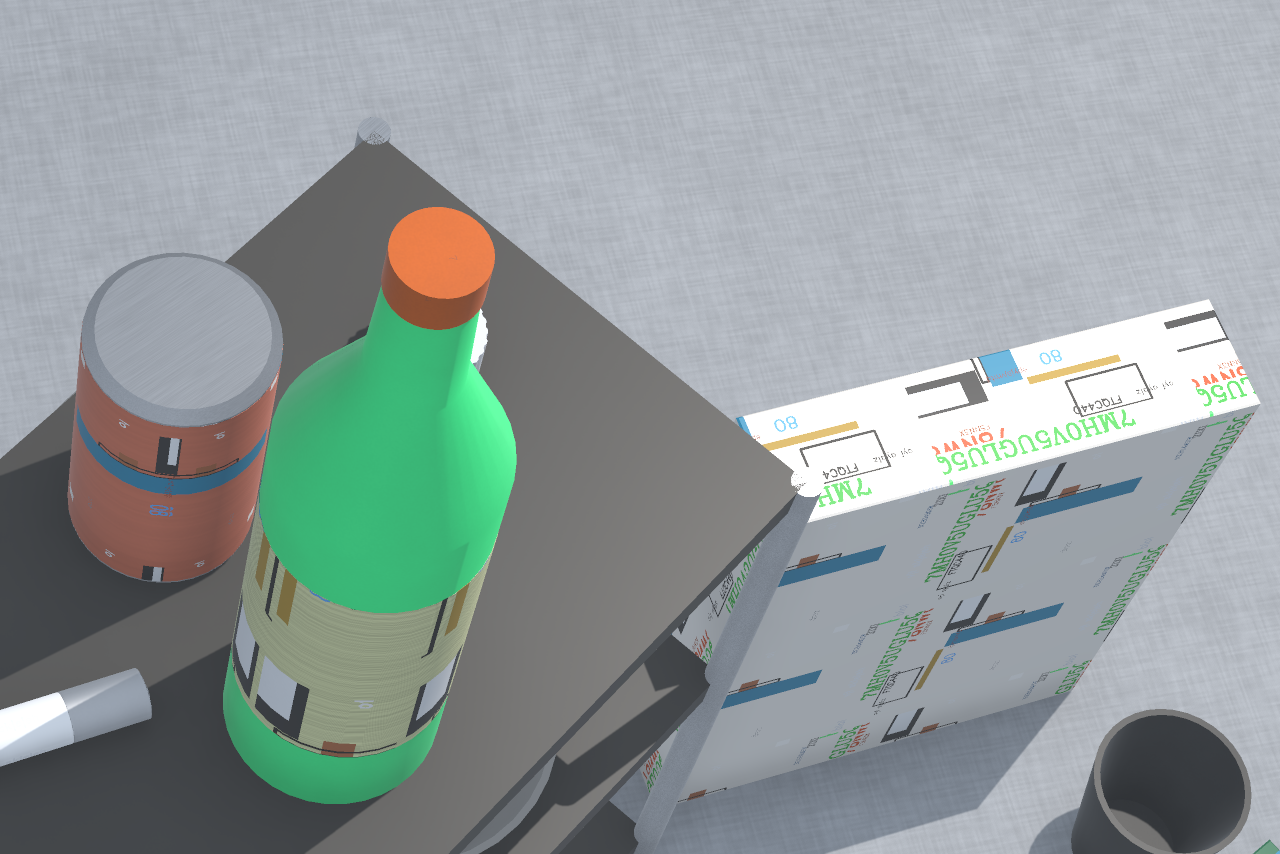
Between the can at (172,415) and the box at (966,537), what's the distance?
0.43 metres
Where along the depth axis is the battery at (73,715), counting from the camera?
1.23 metres
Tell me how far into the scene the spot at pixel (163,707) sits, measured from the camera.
1.26 metres
